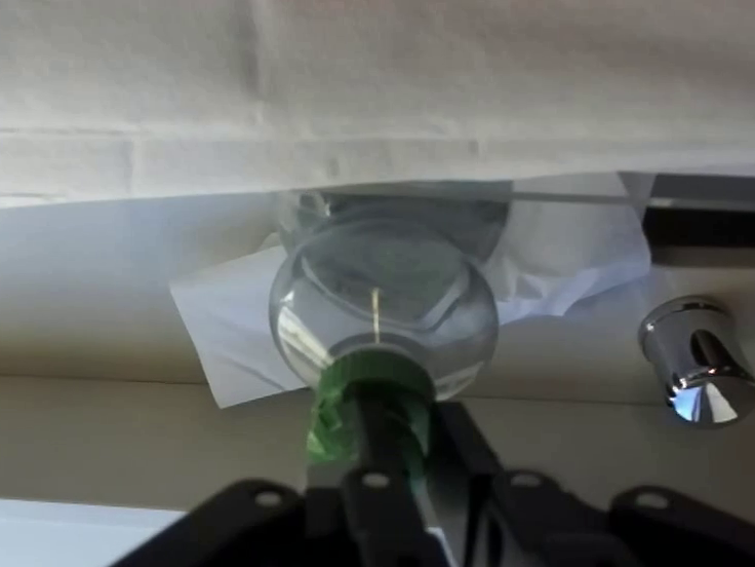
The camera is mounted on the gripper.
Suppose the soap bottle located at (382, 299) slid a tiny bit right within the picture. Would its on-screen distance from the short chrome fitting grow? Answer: no
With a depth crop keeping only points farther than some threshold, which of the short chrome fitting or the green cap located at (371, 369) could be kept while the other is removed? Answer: the short chrome fitting
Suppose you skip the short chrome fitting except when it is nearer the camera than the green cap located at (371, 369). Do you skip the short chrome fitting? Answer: yes
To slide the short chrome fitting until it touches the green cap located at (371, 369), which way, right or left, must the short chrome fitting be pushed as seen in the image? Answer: left
